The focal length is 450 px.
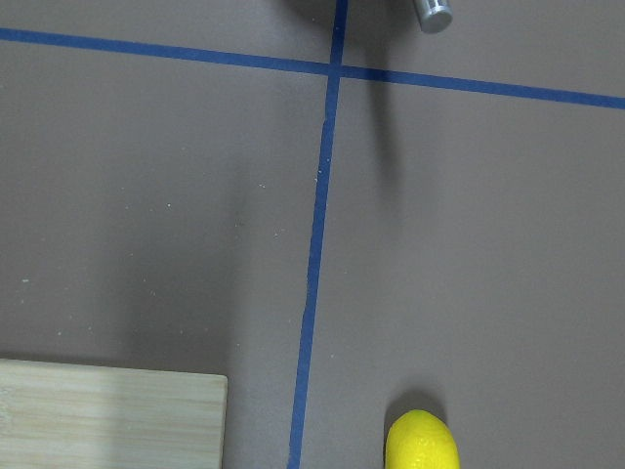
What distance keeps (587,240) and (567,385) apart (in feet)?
0.405

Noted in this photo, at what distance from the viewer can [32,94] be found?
376 mm

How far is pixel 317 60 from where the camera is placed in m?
0.386

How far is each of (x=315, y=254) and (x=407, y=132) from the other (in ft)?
0.428

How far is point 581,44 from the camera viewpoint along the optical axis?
0.395 m

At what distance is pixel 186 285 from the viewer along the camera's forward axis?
373mm

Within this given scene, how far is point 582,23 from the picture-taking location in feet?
1.299

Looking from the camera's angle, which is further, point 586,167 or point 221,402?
point 586,167

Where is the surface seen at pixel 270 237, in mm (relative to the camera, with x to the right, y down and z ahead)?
(-36, 4, 377)

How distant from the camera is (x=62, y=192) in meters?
0.373

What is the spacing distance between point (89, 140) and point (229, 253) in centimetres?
15.0

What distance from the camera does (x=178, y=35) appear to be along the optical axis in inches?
15.08

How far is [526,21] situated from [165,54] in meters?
0.314

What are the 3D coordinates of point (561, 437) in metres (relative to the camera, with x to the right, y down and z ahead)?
(0.207, 0.171, 0.377)

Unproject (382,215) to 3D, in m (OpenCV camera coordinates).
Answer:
(0.058, -0.015, 0.381)

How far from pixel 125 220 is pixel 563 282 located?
0.373m

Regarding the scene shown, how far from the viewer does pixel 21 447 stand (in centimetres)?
34.8

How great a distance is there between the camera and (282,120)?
1.255 ft

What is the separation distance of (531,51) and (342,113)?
17.6 centimetres

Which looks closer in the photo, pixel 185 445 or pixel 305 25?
pixel 185 445

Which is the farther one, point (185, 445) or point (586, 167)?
point (586, 167)
